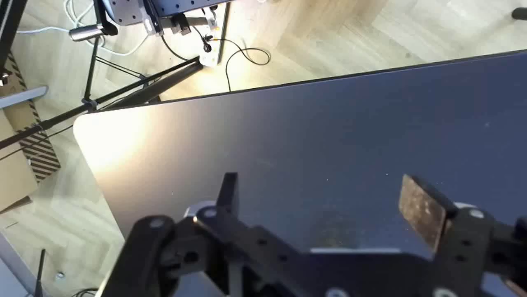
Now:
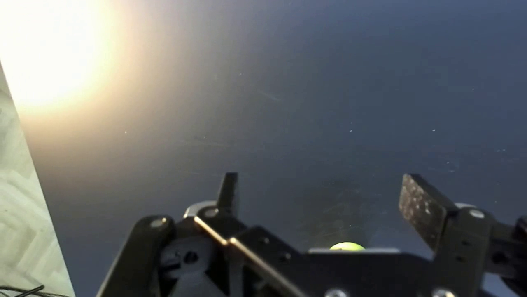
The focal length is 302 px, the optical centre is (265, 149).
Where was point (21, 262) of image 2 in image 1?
[101, 269]
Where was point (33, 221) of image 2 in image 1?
[106, 236]
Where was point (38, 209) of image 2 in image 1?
[109, 227]
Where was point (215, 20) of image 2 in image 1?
[220, 120]
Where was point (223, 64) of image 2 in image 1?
[229, 146]
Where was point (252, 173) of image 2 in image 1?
[262, 213]
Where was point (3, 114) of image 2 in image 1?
[70, 156]
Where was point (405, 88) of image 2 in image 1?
[359, 149]
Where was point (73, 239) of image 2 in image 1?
hidden
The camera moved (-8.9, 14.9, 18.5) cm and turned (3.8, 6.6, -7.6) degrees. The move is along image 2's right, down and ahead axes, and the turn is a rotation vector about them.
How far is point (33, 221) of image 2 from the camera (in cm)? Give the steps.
Match in image 1: (106, 236)
Lens distortion: small
Corrected for the turn = (106, 236) rotated by (-3.8, -6.6, 7.6) degrees = (42, 239)
Shift in y = 239 - 221 = 18 px
Pixels from centre = 239 - 149 = 90 px
Depth = (focal length · move down - pixels from centre · move ahead) / shift = (302 · 14.9 - 90 · 18.5) / 18 = (4499.8 - 1665) / 18 = 2834.8 / 18 = 157.5 cm
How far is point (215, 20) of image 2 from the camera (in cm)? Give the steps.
Match in image 1: (220, 120)
Lens distortion: small
Corrected for the turn = (220, 120) rotated by (-3.8, -6.6, 7.6) degrees = (187, 132)
Shift in y = 132 - 20 = 112 px
Pixels from centre = 132 - 149 = -17 px
Depth = (focal length · move down - pixels from centre · move ahead) / shift = (302 · 14.9 - (-17) · 18.5) / 112 = (4499.8 - (-314.5)) / 112 = 4814.3 / 112 = 43.0 cm
